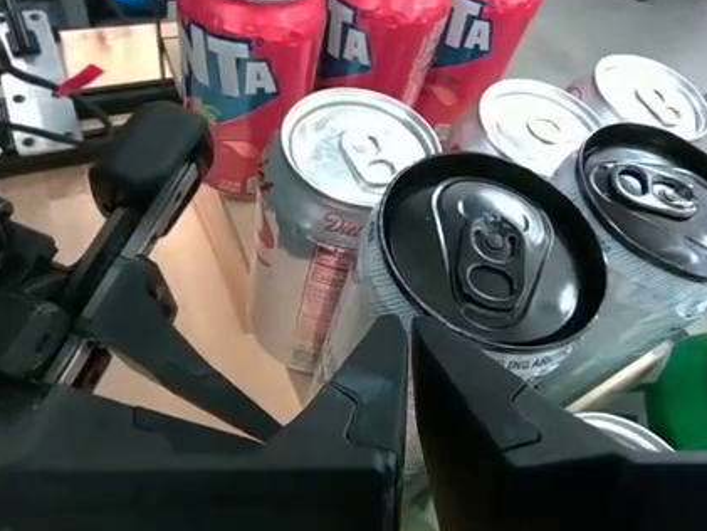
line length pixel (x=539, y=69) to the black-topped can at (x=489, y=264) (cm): 234.8
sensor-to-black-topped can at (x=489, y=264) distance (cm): 11.7
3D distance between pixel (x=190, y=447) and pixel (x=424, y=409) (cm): 10.6
